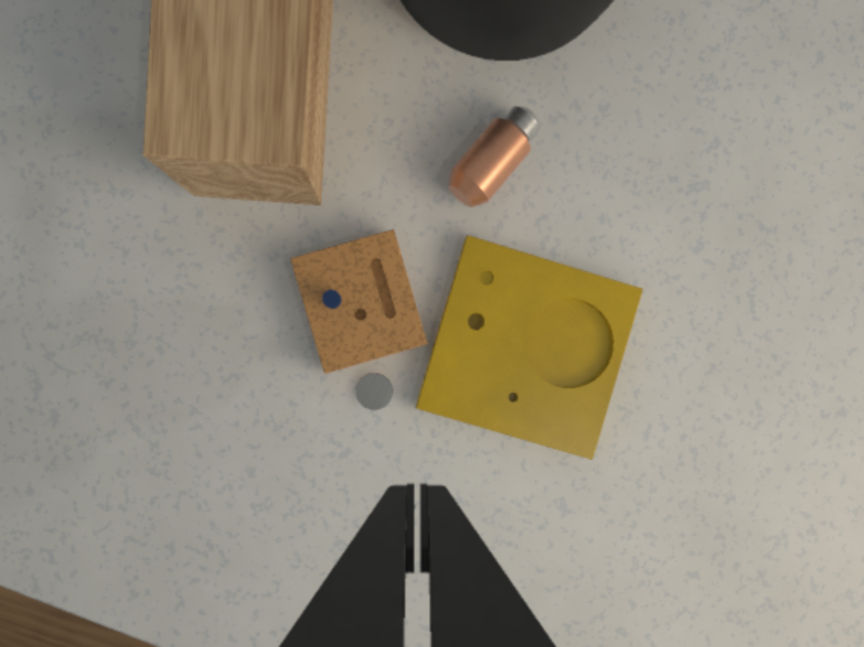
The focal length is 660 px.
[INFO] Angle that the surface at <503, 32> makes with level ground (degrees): 86
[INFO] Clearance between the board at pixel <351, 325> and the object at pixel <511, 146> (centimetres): 4
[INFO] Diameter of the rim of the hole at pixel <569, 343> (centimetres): 5
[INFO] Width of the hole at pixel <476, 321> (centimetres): 1
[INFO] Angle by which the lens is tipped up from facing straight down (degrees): 5
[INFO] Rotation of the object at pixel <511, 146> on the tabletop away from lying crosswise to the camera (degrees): 50
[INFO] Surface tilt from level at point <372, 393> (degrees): 0
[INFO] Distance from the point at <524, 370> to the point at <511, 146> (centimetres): 11
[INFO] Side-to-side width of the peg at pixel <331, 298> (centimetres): 1
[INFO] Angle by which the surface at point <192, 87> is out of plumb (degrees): 90
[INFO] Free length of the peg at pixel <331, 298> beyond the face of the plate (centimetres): 1
